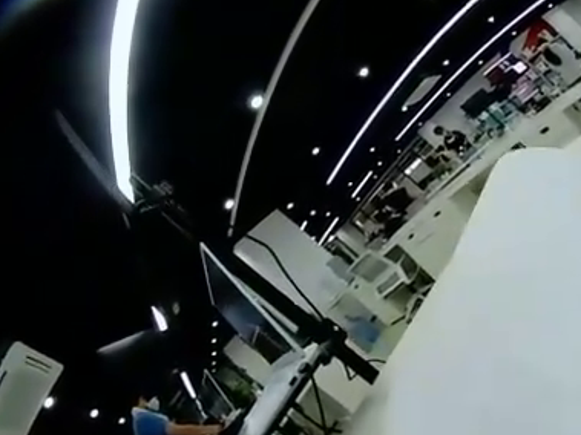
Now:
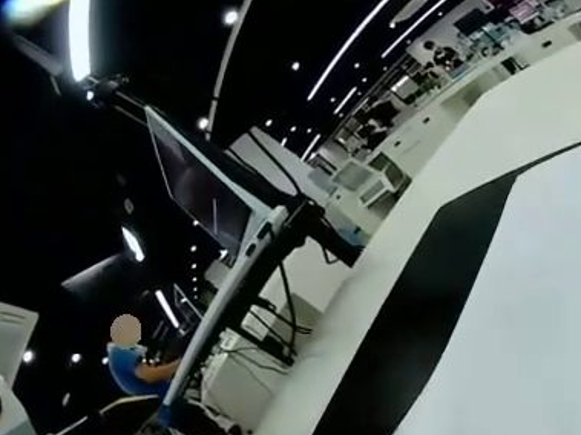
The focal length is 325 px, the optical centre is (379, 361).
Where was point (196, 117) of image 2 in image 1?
[223, 198]
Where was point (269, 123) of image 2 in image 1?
[290, 206]
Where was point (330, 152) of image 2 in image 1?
[347, 235]
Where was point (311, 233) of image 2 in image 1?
[336, 354]
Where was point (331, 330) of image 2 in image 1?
out of view
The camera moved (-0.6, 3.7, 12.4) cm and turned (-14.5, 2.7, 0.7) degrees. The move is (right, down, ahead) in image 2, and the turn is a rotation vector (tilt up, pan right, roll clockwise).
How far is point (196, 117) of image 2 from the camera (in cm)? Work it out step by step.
In image 1: (223, 198)
Lens distortion: too large to triangulate
Estimated depth ≈ 251.4 cm
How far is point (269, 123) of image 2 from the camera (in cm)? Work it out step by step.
In image 1: (290, 206)
Lens distortion: too large to triangulate
Estimated depth ≈ 394.2 cm
